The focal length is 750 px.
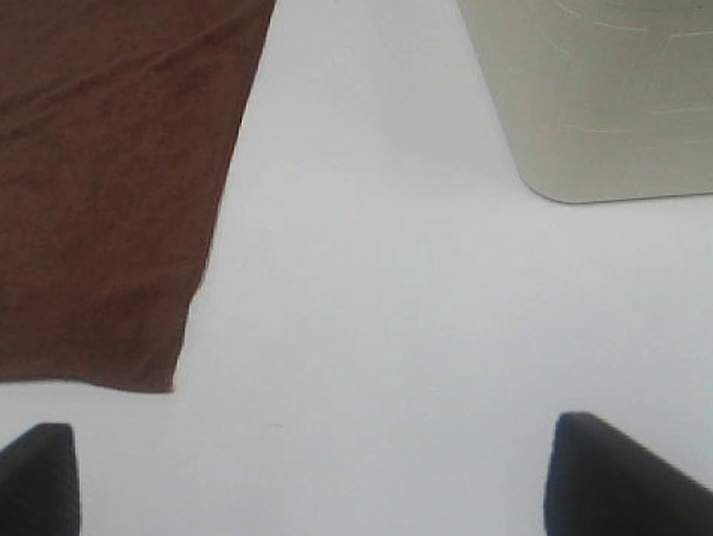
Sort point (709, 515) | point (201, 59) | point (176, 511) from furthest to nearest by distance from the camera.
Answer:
point (201, 59) → point (176, 511) → point (709, 515)

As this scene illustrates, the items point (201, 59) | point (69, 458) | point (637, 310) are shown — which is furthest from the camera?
point (201, 59)

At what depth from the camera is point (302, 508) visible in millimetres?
347

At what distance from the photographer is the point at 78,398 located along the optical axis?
0.378m

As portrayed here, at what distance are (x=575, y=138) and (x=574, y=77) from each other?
0.043m

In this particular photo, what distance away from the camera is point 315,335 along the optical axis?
0.406m

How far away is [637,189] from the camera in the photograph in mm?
465

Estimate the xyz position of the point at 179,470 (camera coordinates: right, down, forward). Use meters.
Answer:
(-0.085, 0.097, 0.356)

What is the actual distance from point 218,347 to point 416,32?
1.021 feet

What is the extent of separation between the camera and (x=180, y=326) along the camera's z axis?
40.7 cm

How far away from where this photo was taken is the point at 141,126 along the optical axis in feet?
1.655

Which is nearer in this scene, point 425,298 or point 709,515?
point 709,515

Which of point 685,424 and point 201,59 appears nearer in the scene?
point 685,424

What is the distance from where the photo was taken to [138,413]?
0.373 m

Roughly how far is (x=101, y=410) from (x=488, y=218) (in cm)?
25.0

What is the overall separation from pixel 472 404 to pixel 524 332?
0.180 ft

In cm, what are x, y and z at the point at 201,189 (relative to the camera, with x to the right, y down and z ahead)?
(-9.8, -4.9, 47.1)

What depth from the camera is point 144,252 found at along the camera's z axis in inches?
17.22

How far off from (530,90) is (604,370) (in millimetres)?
161

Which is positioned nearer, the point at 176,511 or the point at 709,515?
the point at 709,515

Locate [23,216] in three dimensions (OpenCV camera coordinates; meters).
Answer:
(-0.204, -0.031, 0.451)

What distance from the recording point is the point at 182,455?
36.1 cm

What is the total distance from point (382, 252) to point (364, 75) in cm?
16.6
